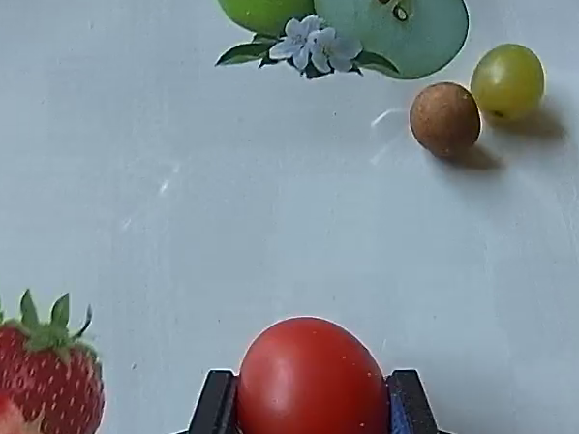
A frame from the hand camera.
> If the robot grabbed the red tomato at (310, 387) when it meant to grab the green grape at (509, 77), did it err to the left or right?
left
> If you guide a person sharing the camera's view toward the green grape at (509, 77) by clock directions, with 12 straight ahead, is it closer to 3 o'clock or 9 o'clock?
3 o'clock
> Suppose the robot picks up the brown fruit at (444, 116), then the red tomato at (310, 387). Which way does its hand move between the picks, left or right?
left
